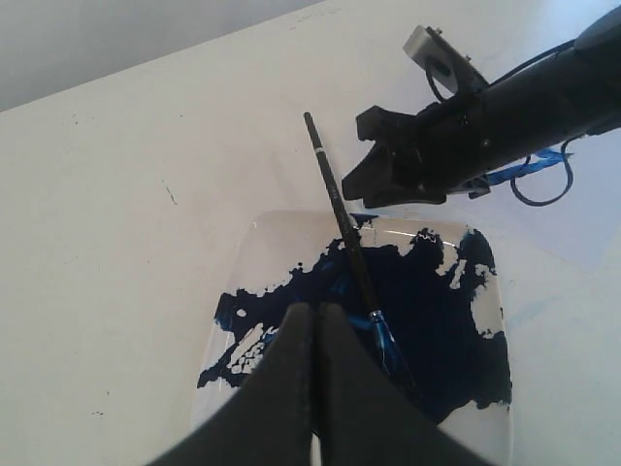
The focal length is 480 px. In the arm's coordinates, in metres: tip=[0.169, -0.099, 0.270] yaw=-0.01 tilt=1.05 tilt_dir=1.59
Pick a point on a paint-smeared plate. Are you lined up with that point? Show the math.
Paint-smeared plate: at (432, 269)
Going straight down, the gripper lands: below the image
Error right in the image ≈ 0.097 m
Error up in the image ≈ 0.189 m
Image right, in the arm's axes = (cos(yaw), sin(yaw)) = (cos(-0.01), sin(-0.01)) = (1.000, -0.010)
Image up, in the arm's axes = (-sin(yaw), cos(yaw)) = (0.010, 1.000)
Move = error right × image right + error up × image up = 0.097 × (1.000, -0.010) + 0.189 × (0.010, 1.000) = (0.099, 0.188) m
Target = tip + move = (0.169, -0.099) + (0.099, 0.188) = (0.268, 0.089) m
Length of the move = √(0.099² + 0.188²) = 0.212 m
Lined up (within 0.02 m)? 0.212 ≥ 0.02, so no
